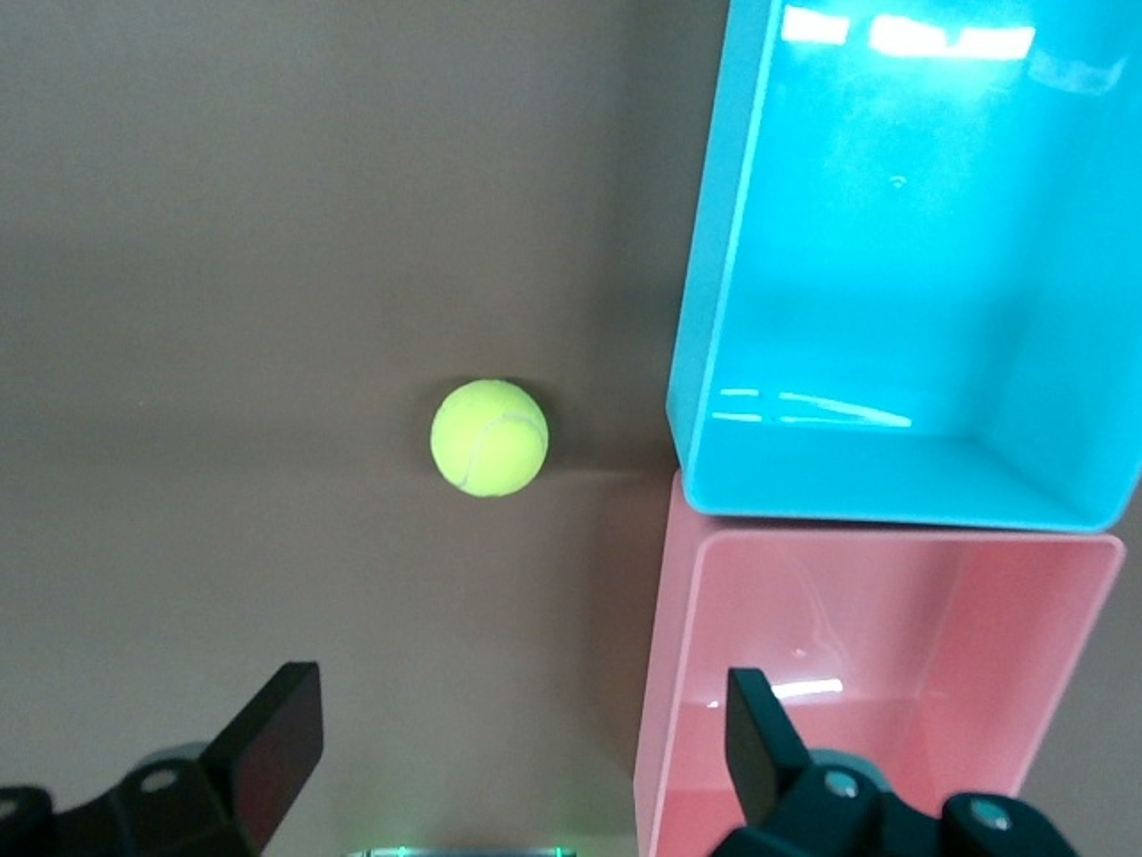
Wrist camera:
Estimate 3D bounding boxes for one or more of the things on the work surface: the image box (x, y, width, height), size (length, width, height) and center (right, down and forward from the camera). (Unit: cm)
- yellow tennis ball: [430, 379, 118, 117], [6.2, 5.3, 5.9], [-4.6, 0.0, 39.4] cm

